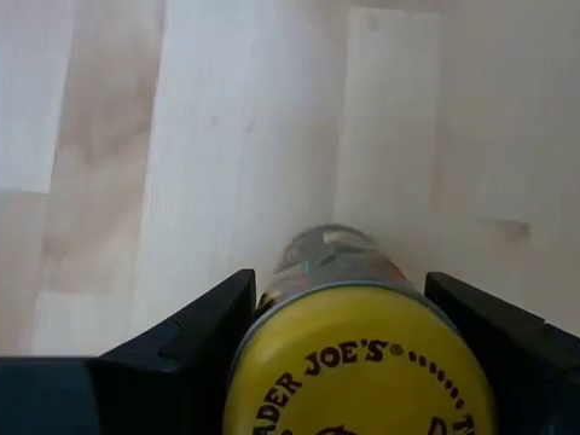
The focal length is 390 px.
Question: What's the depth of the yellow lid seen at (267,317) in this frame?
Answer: 0.073m.

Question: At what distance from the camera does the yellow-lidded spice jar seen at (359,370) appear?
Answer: 0.064m.

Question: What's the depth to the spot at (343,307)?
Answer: 0.067m.

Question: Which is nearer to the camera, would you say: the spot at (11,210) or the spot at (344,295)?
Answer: The spot at (344,295).

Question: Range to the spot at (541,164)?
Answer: 0.183m.

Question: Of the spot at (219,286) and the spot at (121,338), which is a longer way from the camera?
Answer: The spot at (121,338).

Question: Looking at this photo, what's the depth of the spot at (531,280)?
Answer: 0.179m.

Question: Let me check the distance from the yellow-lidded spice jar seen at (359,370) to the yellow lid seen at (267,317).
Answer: 0.019m.

